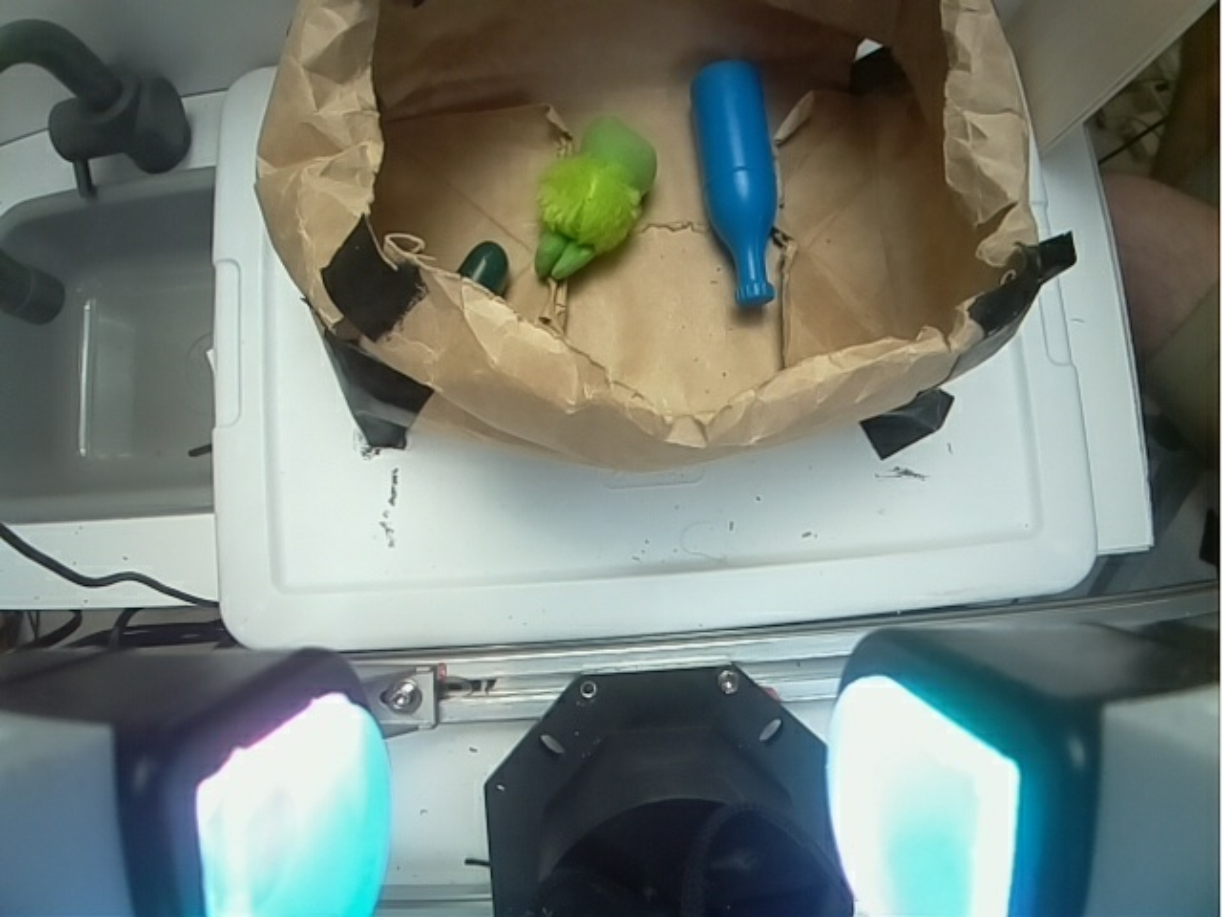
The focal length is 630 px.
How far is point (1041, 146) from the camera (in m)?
0.295
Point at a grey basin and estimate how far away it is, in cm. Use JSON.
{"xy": [107, 363], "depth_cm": 38.1}
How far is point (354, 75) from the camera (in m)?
0.201
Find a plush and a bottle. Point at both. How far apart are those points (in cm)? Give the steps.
Plush: at (590, 191), depth ≈ 26.8 cm
Bottle: at (736, 165), depth ≈ 27.5 cm
Gap across the image ≈ 6.6 cm
Depth gap = 27.5 - 26.8 = 0.7 cm
Total distance = sqrt(gap across the image^2 + depth gap^2) = sqrt(6.6^2 + 0.7^2) = 6.6 cm
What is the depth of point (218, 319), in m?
0.308
